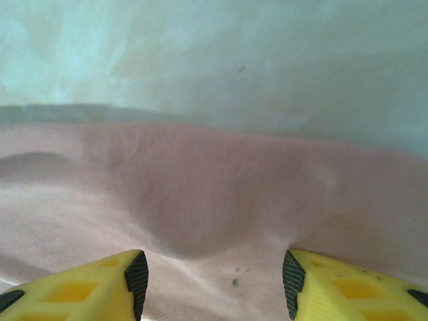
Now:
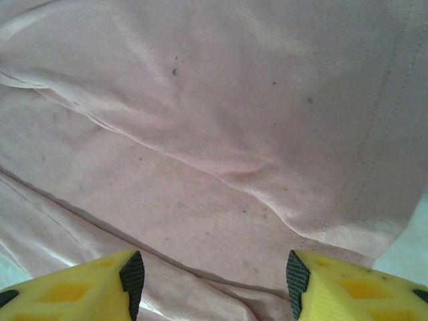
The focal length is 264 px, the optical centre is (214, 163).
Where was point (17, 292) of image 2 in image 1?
on the gripper
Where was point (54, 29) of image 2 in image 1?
out of view
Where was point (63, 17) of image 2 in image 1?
out of view
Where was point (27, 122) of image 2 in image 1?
out of view
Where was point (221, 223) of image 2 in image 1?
hidden
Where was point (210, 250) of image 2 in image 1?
out of view
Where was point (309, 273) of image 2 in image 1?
on the gripper
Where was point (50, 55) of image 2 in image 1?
out of view
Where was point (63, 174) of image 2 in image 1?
out of view
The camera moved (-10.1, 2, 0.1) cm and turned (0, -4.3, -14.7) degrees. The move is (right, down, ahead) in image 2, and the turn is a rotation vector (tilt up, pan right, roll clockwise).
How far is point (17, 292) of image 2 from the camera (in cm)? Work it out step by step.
Same point in image 1: it moves with the camera, so can't triangulate
Depth: about 6.3 cm
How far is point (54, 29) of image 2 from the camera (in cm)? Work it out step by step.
Same point in image 1: out of view, so can't triangulate
Depth: about 21.0 cm
